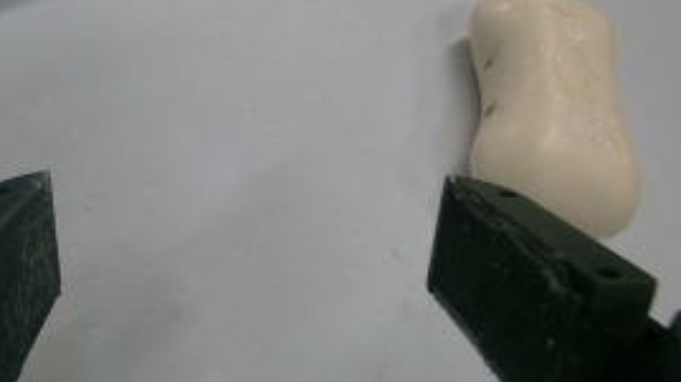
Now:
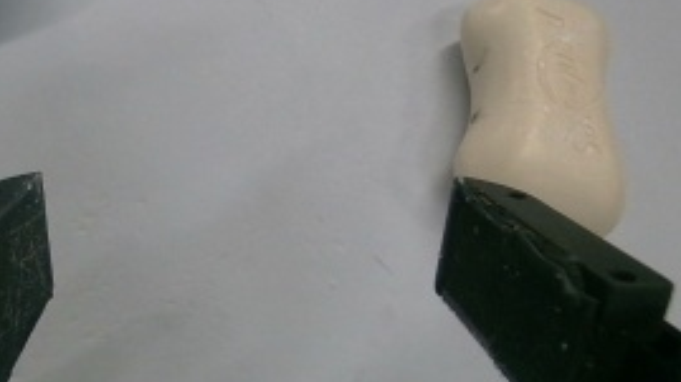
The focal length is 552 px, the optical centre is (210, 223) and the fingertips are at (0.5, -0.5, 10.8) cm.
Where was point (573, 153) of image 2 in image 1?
[593, 146]
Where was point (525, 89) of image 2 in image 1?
[543, 83]
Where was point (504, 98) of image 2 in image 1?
[520, 91]
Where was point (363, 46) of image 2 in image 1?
[372, 38]
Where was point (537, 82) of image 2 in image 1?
[555, 76]
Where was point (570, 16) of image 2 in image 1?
[581, 13]
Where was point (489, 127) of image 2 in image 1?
[508, 120]
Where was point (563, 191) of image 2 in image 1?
[582, 184]
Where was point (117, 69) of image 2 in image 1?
[125, 46]
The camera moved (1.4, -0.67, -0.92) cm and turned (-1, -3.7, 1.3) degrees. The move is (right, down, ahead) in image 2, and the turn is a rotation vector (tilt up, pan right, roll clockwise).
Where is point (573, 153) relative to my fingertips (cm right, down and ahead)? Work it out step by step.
Match in image 1: (593, 146)
Lens distortion: small
With the camera's turn undone = (593, 146) rotated by (1, 3.7, -1.3) degrees = (647, 123)
Parallax in x = 647 − 573 = 74 px
Pixels from centre = 647 − 210 = 437 px
Depth = (focal length × move right − pixels from centre × move ahead) / parallax = (552 × 1.4 − 437 × (-0.92)) / 74 = (772.8 − (-402.04)) / 74 = 1174.84 / 74 = 15.9 cm
Right of the camera = (x − centre x) × depth / focal length = (573 − 210) × 15.9 / 552 = 10.5 cm
Down from the camera = (y − centre y) × depth / focal length = (153 − 223) × 15.9 / 552 = -2.0 cm
From the fingertips = (right, down, depth) − fingertips = (10.5, -2.0, 15.9) − (0.5, -0.5, 10.8) = (10.0, -1.5, 5.1) cm
If I closed now, would that point be between the fingertips? no
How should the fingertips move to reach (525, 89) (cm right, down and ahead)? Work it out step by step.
Match in image 1: (543, 83)
Lens distortion: small
With the camera's turn undone = (543, 83) rotated by (1, 3.7, -1.3) degrees = (592, 58)
Parallax in x = 592 − 525 = 67 px
Pixels from centre = 592 − 210 = 382 px
Depth = (focal length × move right − pixels from centre × move ahead) / parallax = (552 × 1.4 − 382 × (-0.92)) / 67 = (772.8 − (-351.44)) / 67 = 1124.24 / 67 = 16.8 cm
Right of the camera = (x − centre x) × depth / focal length = (525 − 210) × 16.8 / 552 = 9.6 cm
Down from the camera = (y − centre y) × depth / focal length = (89 − 223) × 16.8 / 552 = -4.1 cm
From the fingertips = (right, down, depth) − fingertips = (9.6, -4.1, 16.8) − (0.5, -0.5, 10.8) = (9.1, -3.6, 6.0) cm
If I closed now, would that point be between the fingertips? no
